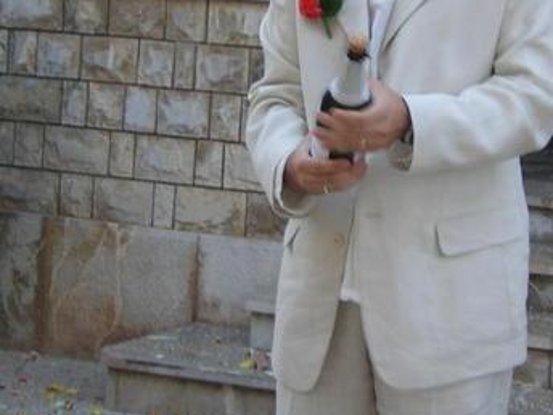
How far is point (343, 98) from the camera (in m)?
3.297
